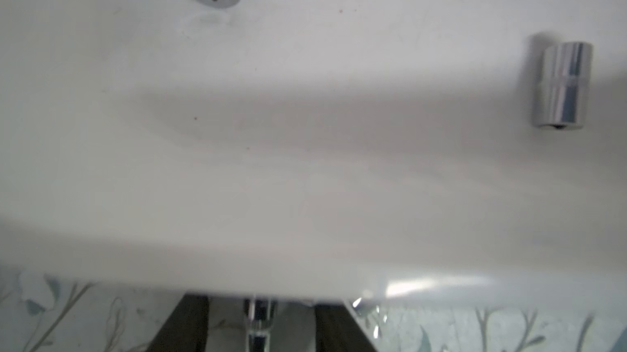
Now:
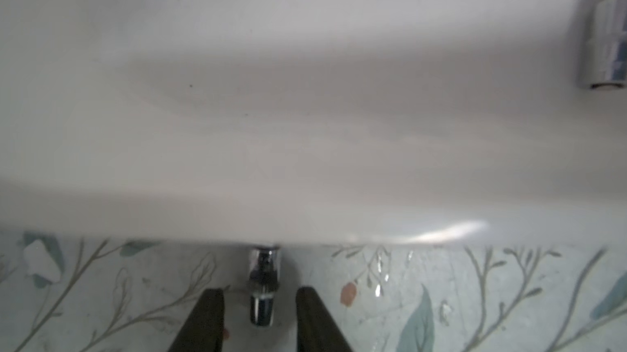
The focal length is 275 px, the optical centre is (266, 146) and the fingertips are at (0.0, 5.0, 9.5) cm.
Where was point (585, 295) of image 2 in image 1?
[590, 346]
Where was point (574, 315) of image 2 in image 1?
out of view
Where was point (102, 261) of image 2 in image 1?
[97, 289]
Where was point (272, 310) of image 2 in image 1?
[267, 348]
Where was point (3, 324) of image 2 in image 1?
out of view
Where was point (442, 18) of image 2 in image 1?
[437, 63]
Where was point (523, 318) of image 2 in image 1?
out of view
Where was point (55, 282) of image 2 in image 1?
[49, 309]
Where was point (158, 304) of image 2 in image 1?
[151, 337]
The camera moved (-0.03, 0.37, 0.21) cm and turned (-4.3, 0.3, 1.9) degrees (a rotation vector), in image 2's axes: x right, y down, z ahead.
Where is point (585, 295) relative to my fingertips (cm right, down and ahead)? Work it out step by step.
Same point in image 1: (590, 346)
Lens distortion: small, but non-square pixels can throw off triangulation
Estimated depth: about 9.4 cm
Right of the camera: about 11.0 cm
Down from the camera: about 4.8 cm
From the fingertips = (right, down, depth) - fingertips = (11.0, 4.8, 9.4) - (0.0, 5.0, 9.5) = (11.0, -0.2, -0.1) cm
Would the fingertips close on that exact spot? no
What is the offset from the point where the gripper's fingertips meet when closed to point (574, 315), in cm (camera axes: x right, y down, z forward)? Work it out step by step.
Same point in image 1: out of view, so can't triangulate
Estimated depth: about 9.5 cm
Right of the camera: about 10.6 cm
Down from the camera: about 5.4 cm
From the fingertips = (right, down, depth) - fingertips = (10.6, 5.4, 9.5) - (0.0, 5.0, 9.5) = (10.6, 0.4, 0.0) cm
Would the fingertips close on that exact spot? no
